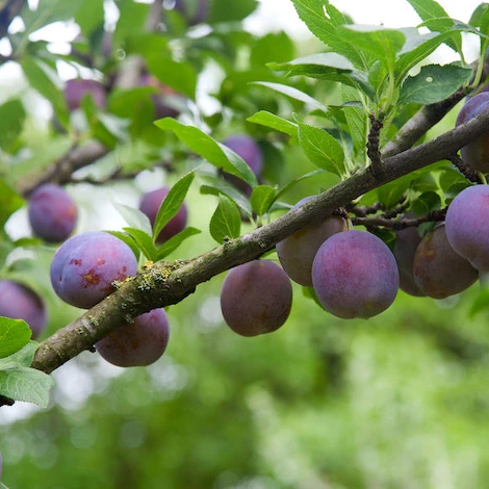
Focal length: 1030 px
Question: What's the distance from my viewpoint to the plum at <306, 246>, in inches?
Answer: About 20.1 inches

